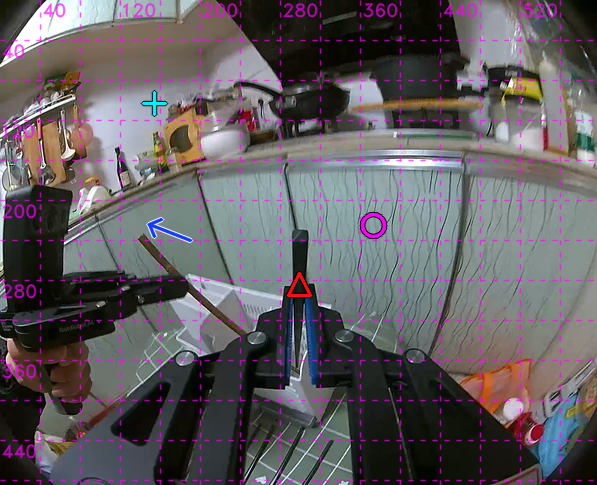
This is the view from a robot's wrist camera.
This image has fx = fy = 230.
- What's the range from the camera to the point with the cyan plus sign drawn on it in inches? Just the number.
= 41.0
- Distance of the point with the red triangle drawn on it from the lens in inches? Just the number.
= 4.2
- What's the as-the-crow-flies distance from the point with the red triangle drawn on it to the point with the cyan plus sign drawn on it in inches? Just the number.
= 61.0
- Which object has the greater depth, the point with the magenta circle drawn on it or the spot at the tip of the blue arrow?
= spot at the tip of the blue arrow
